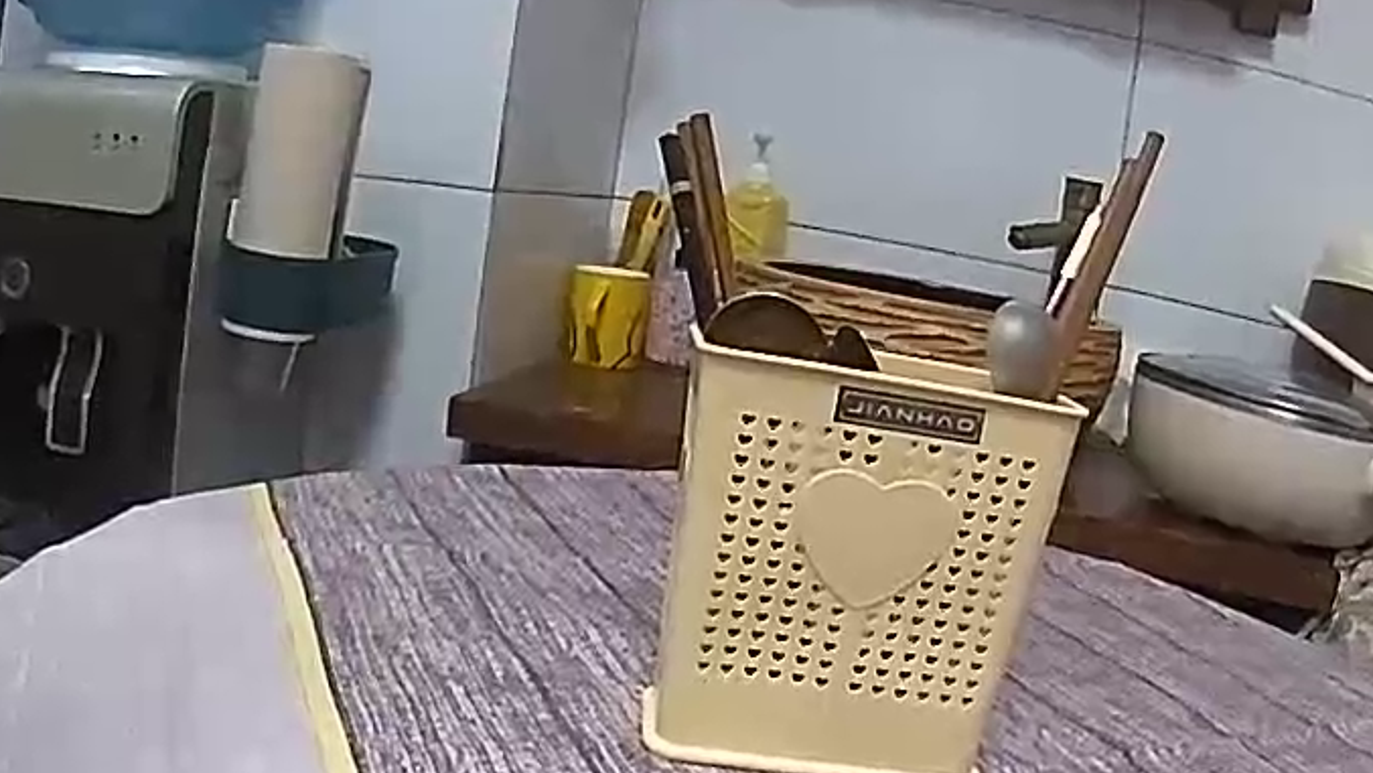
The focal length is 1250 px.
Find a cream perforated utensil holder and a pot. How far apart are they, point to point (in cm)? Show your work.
Cream perforated utensil holder: pixel (860, 526), depth ~ 42.7 cm
Pot: pixel (1266, 453), depth ~ 91.7 cm
Offset in the image plane ~ 44.1 cm
Depth offset = 91.7 - 42.7 = 49.0 cm
Total distance = sqrt(offset in the image plane**2 + depth offset**2) = sqrt(44.1**2 + 49.0**2) = 65.9 cm
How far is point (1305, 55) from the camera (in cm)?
120.6
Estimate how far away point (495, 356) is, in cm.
117.3
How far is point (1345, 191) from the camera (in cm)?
123.6
